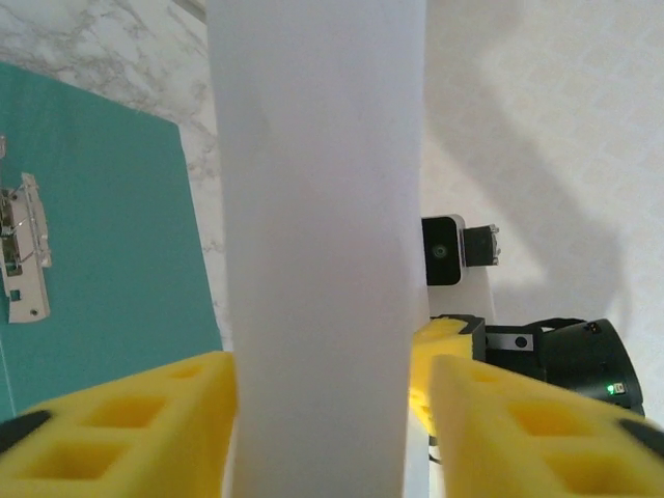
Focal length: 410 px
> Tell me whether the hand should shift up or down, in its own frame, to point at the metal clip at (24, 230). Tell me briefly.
It's down.
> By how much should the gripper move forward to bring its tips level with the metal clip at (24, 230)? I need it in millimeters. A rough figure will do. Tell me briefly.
It's 198 millimeters.
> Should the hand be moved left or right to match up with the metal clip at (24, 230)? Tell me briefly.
Left for the metal clip at (24, 230).
